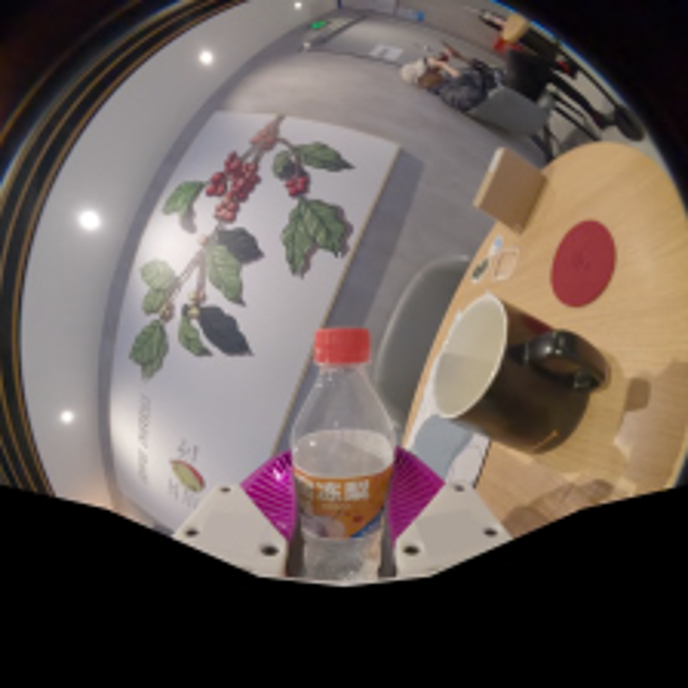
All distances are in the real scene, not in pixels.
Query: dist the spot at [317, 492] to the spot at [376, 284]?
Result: roughly 46.2 in
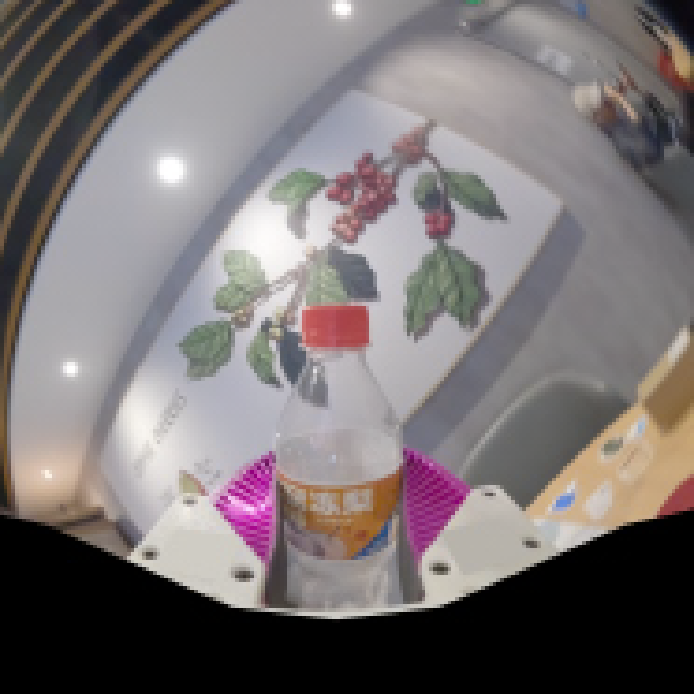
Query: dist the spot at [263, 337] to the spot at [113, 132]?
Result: roughly 46.1 in
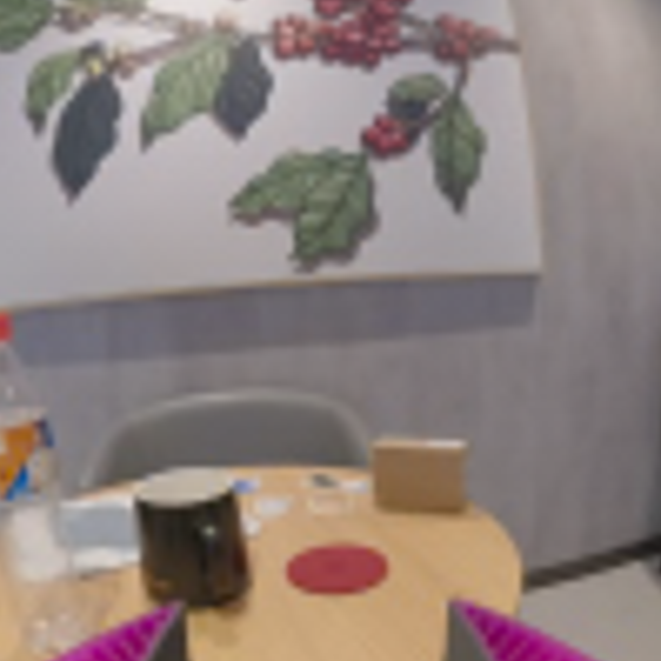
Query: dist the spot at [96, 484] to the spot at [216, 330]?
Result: roughly 22.1 in
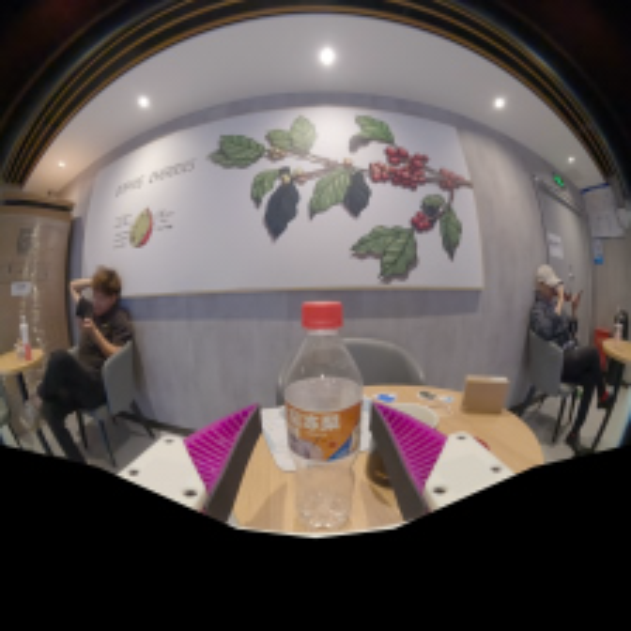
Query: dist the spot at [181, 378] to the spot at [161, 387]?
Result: roughly 8.3 in
